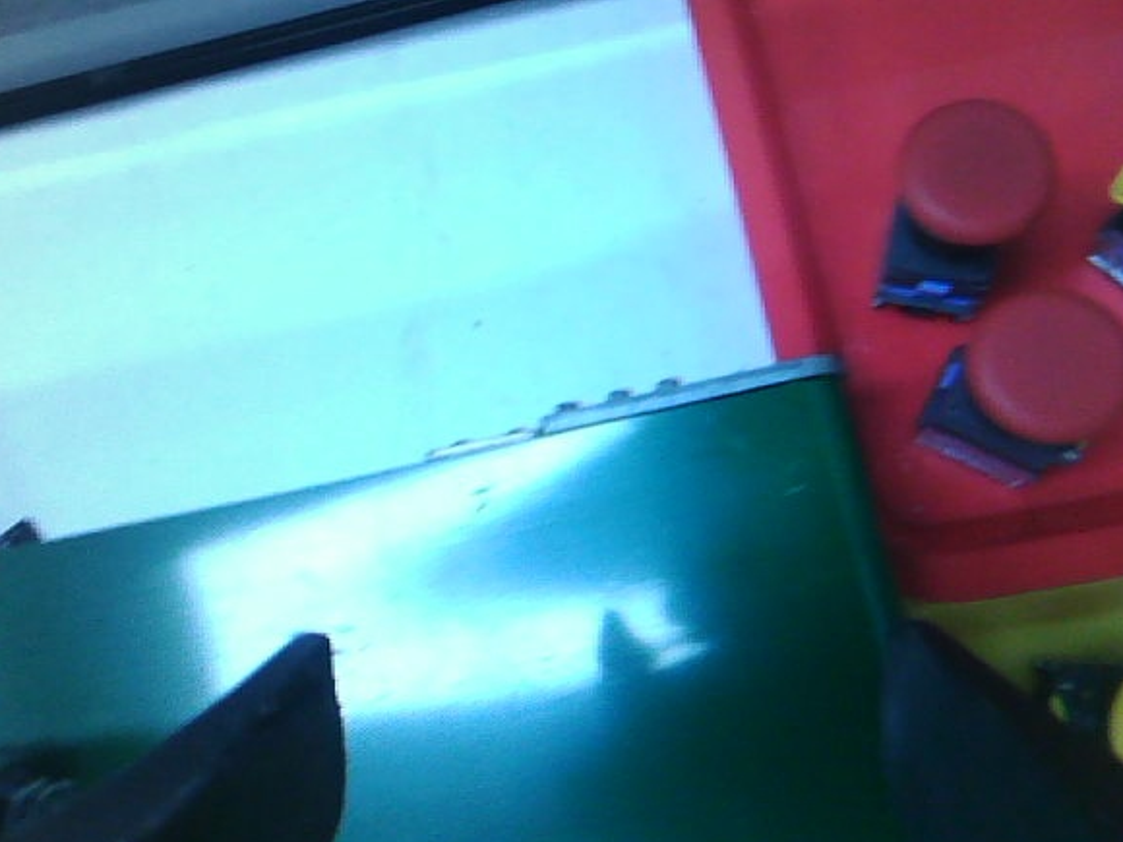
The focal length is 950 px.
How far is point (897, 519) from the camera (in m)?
0.299
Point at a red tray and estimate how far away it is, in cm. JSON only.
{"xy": [821, 80], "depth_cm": 33.1}
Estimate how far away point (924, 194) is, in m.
0.241
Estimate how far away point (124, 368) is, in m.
0.345
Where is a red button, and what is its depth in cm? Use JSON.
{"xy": [976, 161], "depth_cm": 24.0}
